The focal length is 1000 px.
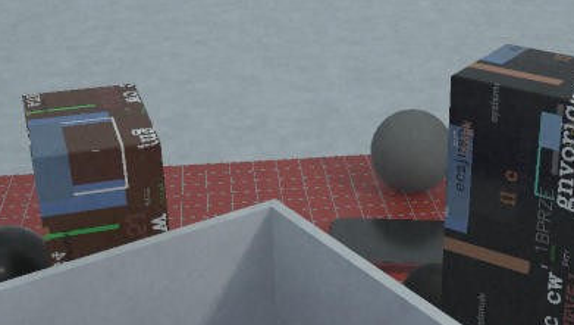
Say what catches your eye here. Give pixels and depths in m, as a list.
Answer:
- ball (410, 150): 0.785 m

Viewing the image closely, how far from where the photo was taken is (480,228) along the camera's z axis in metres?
0.502

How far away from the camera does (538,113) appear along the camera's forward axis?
1.508ft

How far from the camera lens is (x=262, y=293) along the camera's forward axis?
561mm

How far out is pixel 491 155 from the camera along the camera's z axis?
1.585 feet

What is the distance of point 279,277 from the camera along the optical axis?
55.7cm
